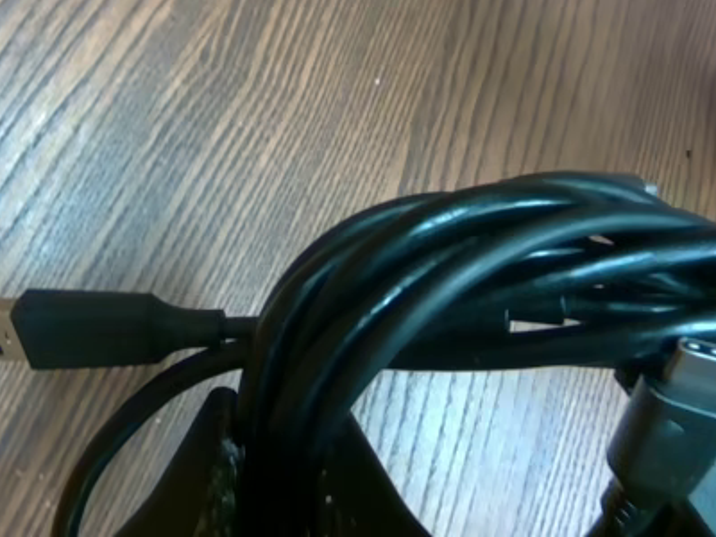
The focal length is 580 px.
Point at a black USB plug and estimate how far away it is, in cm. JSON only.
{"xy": [63, 330], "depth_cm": 12.3}
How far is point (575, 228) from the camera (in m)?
0.09
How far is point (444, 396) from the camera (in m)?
0.24
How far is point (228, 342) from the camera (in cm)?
11.7
